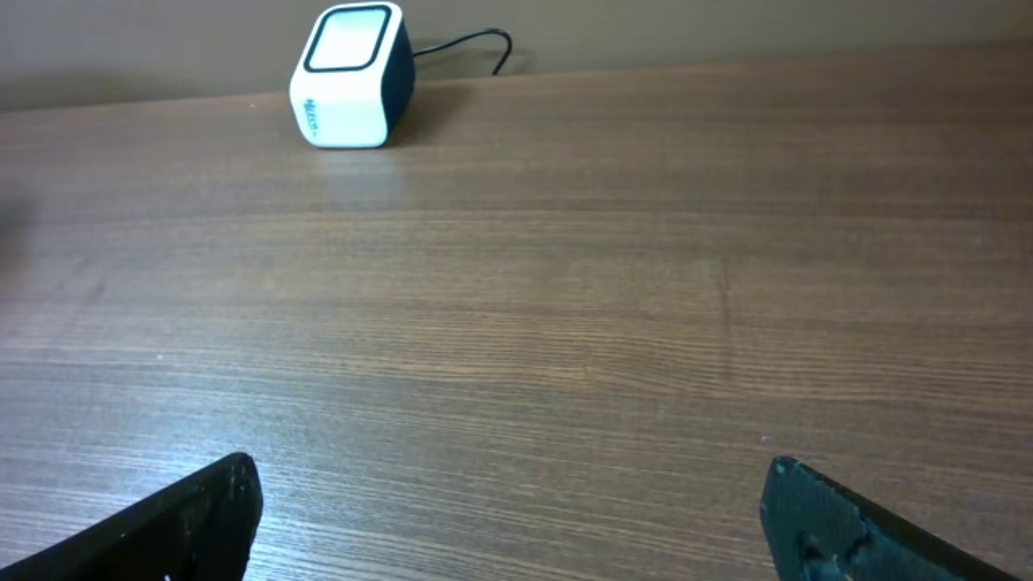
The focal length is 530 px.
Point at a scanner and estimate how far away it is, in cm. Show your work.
Position in the image: (349, 73)
Opposite edges: (292, 75), (414, 75)
Size in pixels = 414 − 292 = 122 px
True size ≈ 10.9 cm
Distance from the camera = focal length × true size ÷ size in pixels = 530 × 10.9 ÷ 122 = 47.4 cm
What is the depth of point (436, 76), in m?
0.578
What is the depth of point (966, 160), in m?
0.367
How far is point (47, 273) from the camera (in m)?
0.413
